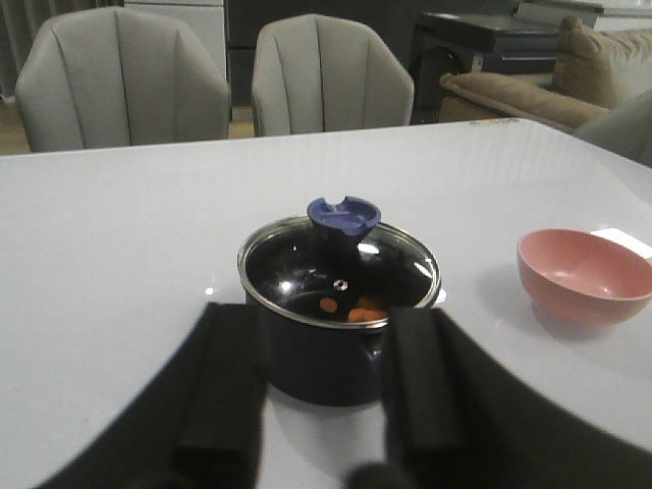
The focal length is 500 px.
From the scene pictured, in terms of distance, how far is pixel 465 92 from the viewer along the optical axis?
6.077 feet

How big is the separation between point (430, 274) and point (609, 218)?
0.461 meters

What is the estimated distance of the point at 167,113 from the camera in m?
1.304

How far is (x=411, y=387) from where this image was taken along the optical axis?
0.092 m

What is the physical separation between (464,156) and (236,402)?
90.3cm

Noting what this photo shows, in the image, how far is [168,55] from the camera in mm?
1273

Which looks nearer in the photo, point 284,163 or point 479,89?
point 284,163

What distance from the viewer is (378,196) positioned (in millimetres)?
761

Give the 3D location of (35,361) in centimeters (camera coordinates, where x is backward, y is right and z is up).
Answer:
(-43.0, -24.9, -11.9)

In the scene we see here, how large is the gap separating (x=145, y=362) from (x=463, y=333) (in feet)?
1.293

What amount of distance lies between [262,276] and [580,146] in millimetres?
844

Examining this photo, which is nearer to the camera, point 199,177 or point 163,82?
point 199,177

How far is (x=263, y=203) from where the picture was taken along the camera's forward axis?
719 millimetres

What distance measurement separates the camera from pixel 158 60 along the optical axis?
127.4cm

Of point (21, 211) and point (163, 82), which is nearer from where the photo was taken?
point (21, 211)

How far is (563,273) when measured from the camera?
0.559m

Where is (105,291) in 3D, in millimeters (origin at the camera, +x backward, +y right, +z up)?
(-521, -229, -72)

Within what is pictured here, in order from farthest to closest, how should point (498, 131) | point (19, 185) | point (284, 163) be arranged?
point (498, 131), point (284, 163), point (19, 185)

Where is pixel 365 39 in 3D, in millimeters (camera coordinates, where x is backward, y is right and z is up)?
(-1429, 109, 521)

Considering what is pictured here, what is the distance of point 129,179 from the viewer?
2.497ft

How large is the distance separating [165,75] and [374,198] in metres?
0.790

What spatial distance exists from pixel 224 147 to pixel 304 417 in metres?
0.607

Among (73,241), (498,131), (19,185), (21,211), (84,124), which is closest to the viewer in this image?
(73,241)
